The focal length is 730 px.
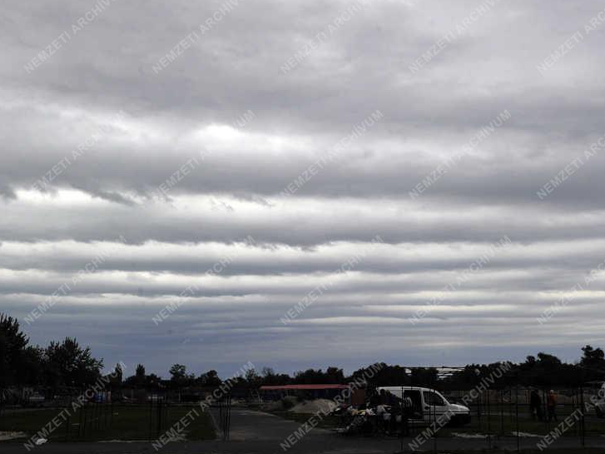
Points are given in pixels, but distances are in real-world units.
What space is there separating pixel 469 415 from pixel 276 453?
14.9 metres

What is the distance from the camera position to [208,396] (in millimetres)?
36985

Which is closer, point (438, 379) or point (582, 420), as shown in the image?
point (582, 420)

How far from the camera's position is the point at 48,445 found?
25.5m

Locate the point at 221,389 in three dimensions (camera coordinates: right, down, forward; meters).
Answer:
(-3.76, 7.58, 34.21)

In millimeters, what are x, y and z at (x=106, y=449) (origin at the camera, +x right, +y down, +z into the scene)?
(-6390, 7239, 23939)

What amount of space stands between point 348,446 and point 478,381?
1057 centimetres

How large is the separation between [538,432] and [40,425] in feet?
84.2

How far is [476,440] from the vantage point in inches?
1059

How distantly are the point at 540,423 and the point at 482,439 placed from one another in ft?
39.6

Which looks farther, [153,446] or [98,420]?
[98,420]

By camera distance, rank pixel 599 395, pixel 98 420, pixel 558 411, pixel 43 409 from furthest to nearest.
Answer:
pixel 43 409 > pixel 558 411 > pixel 599 395 > pixel 98 420

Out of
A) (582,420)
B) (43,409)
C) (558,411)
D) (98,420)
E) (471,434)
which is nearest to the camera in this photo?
(582,420)

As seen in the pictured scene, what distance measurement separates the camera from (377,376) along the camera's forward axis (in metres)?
50.6

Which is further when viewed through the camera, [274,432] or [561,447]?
[274,432]

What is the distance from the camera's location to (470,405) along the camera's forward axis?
6528cm

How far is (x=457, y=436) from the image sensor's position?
1136 inches

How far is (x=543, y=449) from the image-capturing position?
22.4m

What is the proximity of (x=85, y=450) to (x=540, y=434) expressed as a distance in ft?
58.1

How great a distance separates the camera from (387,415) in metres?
29.2

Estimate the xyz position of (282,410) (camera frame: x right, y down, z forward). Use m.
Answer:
(-1.77, 16.32, 65.24)

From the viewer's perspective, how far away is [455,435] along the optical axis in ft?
96.1

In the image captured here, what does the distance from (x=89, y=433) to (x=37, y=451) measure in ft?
31.1
